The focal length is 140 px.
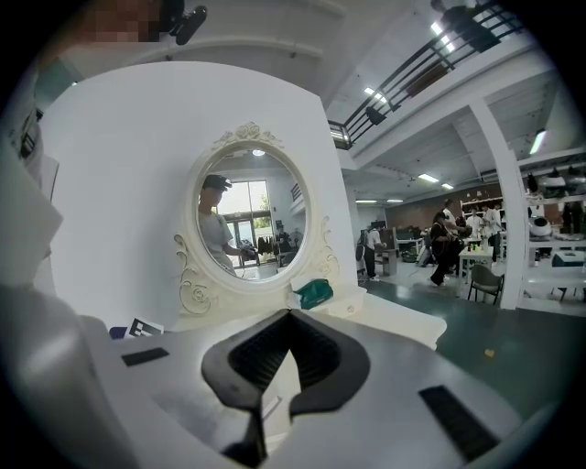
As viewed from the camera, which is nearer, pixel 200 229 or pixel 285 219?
pixel 200 229

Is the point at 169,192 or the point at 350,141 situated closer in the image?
the point at 169,192

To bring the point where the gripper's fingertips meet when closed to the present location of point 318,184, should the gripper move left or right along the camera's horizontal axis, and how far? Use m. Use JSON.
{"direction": "right", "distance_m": 0.117}

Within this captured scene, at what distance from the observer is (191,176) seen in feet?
1.384

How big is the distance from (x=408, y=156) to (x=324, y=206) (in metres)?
3.076

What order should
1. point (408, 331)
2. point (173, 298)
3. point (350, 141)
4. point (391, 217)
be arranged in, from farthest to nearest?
1. point (391, 217)
2. point (350, 141)
3. point (173, 298)
4. point (408, 331)

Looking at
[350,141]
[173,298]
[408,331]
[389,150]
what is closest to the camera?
[408,331]

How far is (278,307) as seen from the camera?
1.632 ft

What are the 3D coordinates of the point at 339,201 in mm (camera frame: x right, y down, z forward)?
(223, -181, 642)

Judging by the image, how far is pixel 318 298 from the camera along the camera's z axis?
443mm

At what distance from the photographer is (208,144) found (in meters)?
0.439

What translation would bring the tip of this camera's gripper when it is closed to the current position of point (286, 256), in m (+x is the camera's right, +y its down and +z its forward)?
(-0.023, 0.020, 0.452)

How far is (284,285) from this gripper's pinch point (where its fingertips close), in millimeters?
428

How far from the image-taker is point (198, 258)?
0.429 metres

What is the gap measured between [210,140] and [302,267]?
25.32 inches

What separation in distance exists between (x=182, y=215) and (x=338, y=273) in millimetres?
662

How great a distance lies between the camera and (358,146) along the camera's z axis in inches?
89.50

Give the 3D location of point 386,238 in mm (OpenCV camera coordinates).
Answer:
(2437, -14, 3216)

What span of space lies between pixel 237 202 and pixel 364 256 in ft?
11.831

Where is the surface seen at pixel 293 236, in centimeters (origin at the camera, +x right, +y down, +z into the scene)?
(0.0, -0.9, 57.0)

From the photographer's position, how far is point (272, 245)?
0.546 m

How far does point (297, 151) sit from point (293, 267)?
0.503m

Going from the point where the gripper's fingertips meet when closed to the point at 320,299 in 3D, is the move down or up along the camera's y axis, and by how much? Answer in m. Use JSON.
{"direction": "down", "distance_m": 0.154}

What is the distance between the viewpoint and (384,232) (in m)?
3.272

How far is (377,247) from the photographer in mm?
3232

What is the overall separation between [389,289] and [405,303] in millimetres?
612

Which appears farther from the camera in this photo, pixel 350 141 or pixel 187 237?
pixel 350 141
